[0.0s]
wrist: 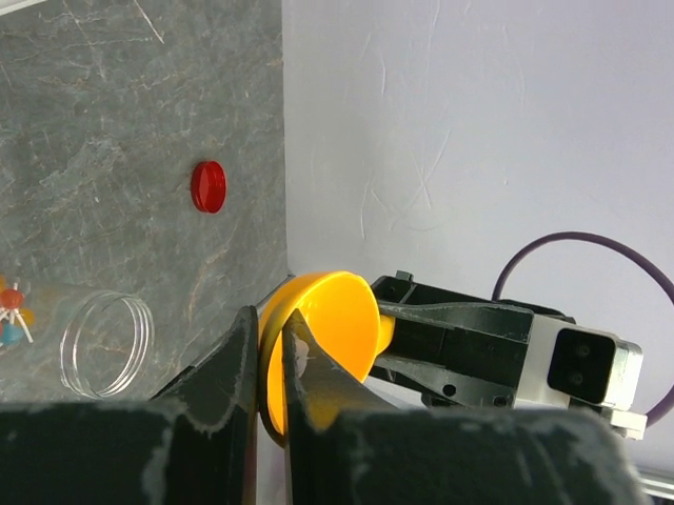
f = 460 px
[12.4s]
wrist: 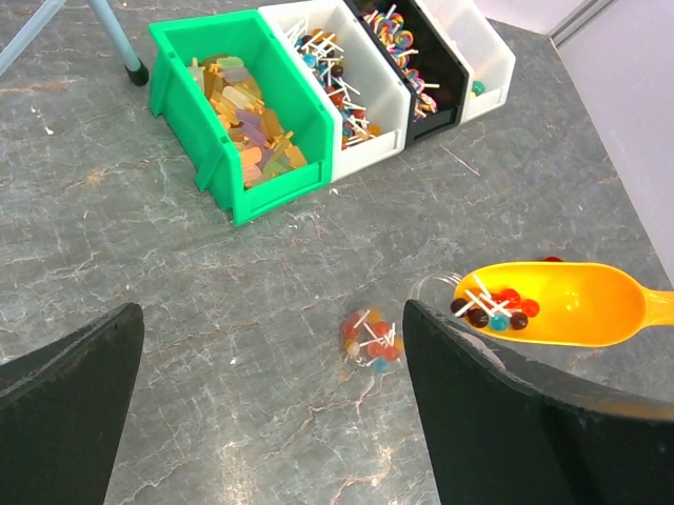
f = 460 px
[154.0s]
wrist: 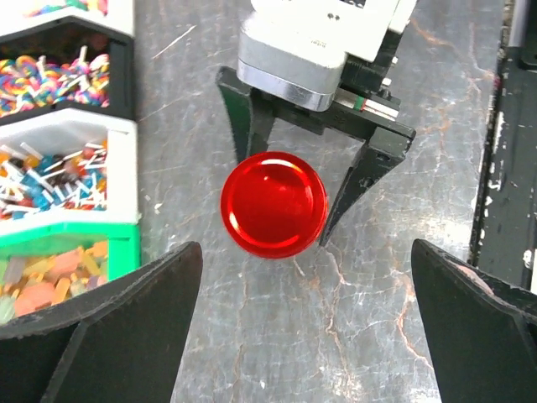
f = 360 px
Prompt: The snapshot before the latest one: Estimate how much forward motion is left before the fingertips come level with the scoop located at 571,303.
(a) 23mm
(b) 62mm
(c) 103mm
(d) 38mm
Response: c

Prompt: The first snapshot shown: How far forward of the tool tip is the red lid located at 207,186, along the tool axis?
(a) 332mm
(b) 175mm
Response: a

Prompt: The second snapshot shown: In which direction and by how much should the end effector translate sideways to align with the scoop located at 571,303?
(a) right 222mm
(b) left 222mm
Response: a

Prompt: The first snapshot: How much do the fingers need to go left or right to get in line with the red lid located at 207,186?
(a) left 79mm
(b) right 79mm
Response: a

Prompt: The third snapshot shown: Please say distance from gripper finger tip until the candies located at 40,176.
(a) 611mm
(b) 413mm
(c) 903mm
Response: b

